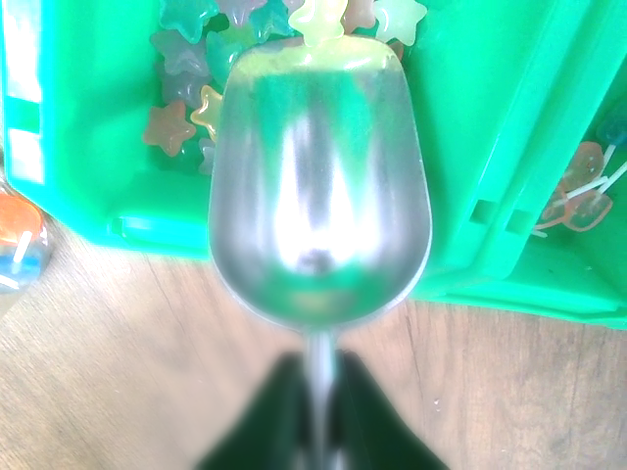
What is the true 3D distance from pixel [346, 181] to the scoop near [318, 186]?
0.008 m
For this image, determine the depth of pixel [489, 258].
0.112 m
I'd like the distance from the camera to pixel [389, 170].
0.106 m
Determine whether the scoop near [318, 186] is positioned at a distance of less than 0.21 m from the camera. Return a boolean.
true
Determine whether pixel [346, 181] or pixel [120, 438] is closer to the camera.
pixel [346, 181]
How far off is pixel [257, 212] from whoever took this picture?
0.104 m
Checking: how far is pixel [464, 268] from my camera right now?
0.116 m
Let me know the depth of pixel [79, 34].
0.086 m
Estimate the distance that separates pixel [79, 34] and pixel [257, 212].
0.058 m
